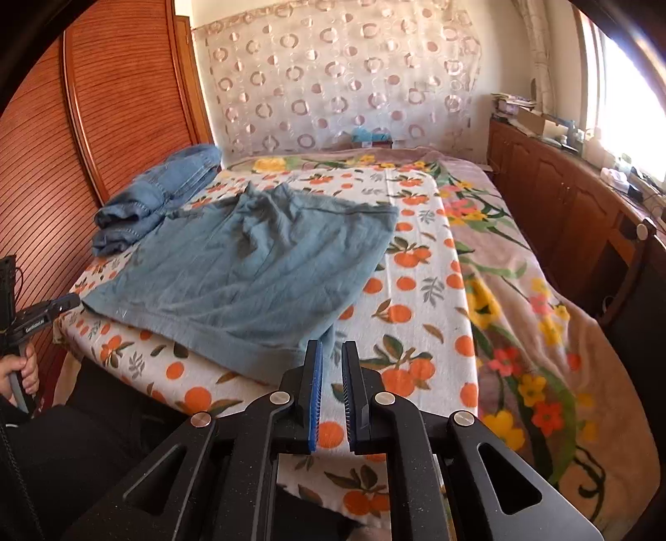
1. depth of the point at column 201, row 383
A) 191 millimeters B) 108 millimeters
A)
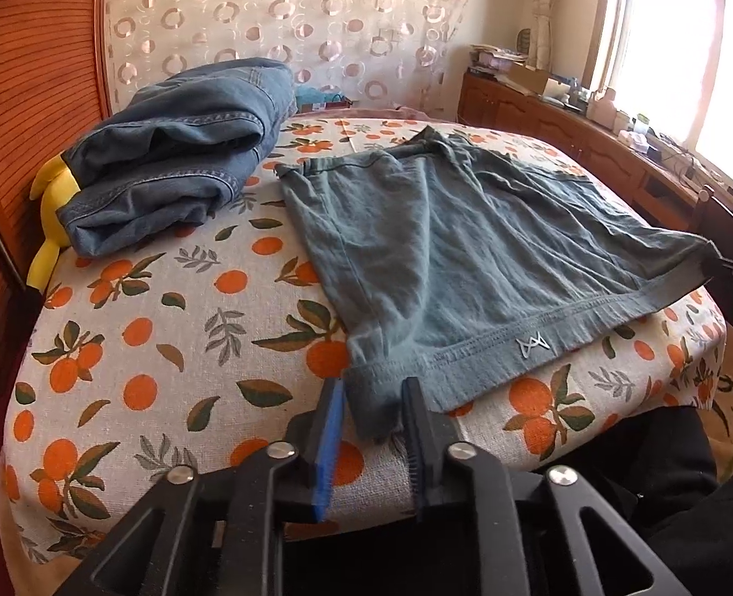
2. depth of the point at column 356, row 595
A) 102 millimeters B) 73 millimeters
A)
